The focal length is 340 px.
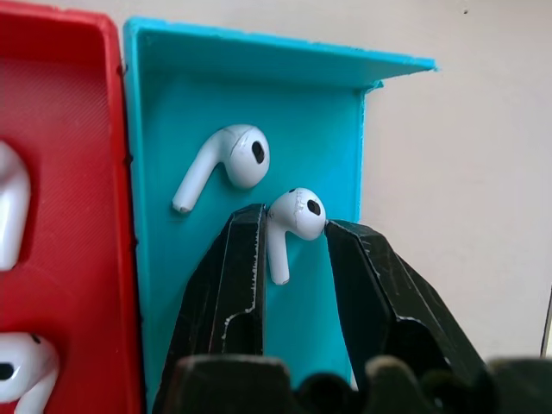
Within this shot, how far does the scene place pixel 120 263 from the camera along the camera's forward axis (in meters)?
0.065

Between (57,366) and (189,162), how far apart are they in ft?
0.204

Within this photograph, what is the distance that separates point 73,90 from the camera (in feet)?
0.258

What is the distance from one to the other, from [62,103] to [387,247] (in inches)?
3.21

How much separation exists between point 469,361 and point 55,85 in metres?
0.101

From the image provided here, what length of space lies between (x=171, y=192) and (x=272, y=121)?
3.6 cm

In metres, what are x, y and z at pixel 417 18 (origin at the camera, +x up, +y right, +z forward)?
(0.064, 0.050, 0.116)

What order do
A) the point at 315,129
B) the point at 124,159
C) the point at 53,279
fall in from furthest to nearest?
the point at 315,129, the point at 53,279, the point at 124,159

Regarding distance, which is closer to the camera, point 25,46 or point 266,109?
point 25,46

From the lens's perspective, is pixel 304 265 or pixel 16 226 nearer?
pixel 16 226

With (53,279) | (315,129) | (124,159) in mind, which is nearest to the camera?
(124,159)

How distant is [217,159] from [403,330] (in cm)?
5.9

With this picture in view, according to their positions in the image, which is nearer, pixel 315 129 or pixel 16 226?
pixel 16 226

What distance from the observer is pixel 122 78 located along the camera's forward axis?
0.203 feet

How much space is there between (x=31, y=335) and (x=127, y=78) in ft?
0.221

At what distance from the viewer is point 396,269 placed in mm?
70

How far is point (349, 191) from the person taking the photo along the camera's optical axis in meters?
0.116

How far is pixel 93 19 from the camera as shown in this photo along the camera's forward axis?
0.055 meters

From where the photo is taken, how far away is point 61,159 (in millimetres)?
81

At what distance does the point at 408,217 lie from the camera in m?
0.127

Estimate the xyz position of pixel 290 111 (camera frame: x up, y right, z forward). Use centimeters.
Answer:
(2.8, 0.6, 10.2)

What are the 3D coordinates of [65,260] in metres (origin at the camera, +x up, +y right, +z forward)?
(-0.014, -0.051, 0.084)

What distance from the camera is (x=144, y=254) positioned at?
0.222ft
